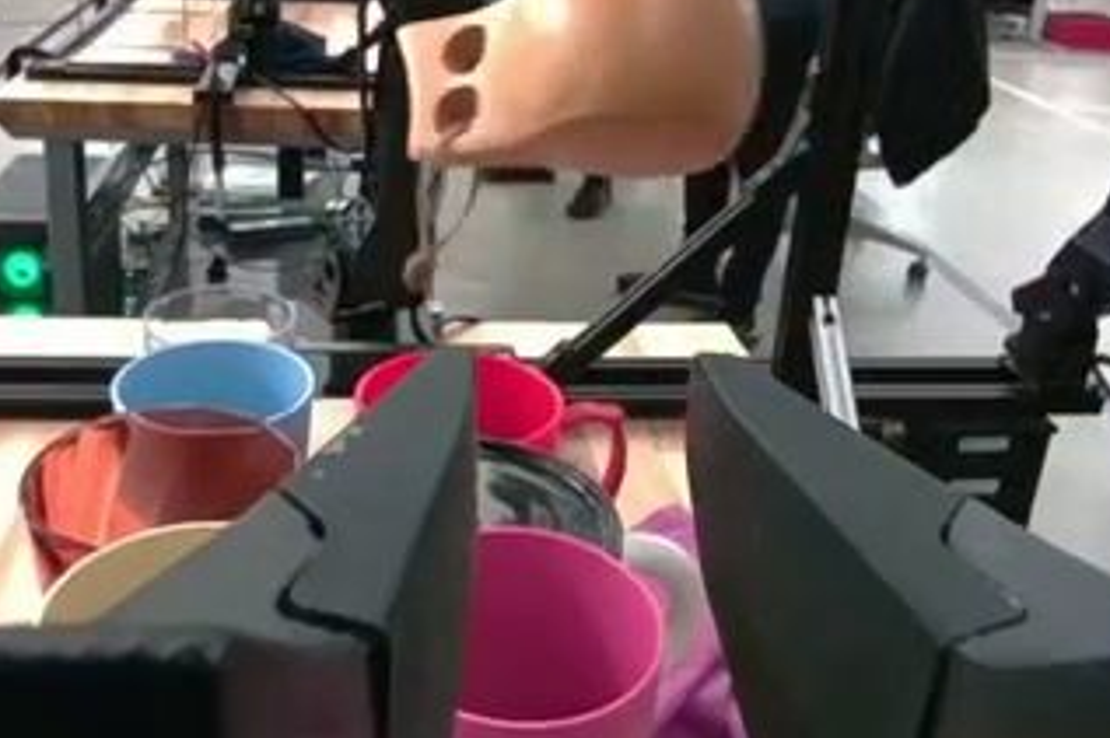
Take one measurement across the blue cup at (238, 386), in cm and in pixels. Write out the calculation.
Physical span ≈ 7.4 cm
Edges: (131, 364), (309, 402)
Span in pixels = √((309 − 131)² + (402 − 364)²) = 182 px
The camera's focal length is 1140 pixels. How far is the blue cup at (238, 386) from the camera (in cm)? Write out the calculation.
Distance = focal length × physical span / span in pixels = 1140 × 7.4 / 182 = 46.4 cm
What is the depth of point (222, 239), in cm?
285.7
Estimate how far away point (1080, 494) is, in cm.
246.3
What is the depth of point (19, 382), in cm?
89.8
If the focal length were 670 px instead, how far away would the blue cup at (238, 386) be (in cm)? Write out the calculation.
Distance = focal length × physical span / span in pixels = 670 × 7.4 / 182 = 27.2 cm
